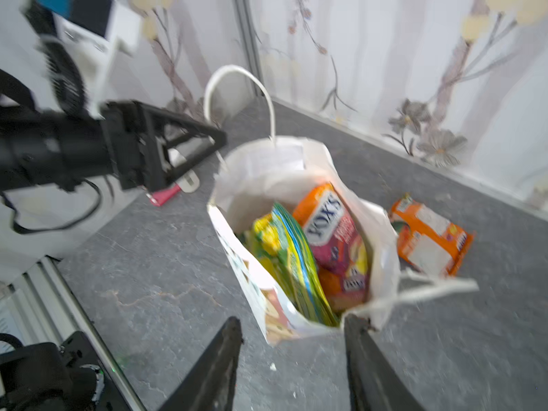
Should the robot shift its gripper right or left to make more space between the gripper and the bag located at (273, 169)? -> right
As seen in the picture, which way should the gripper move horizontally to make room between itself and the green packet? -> right
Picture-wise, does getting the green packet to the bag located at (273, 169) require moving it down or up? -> up
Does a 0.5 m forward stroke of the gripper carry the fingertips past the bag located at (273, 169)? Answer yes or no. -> Yes.
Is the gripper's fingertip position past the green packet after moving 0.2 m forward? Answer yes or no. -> Yes.
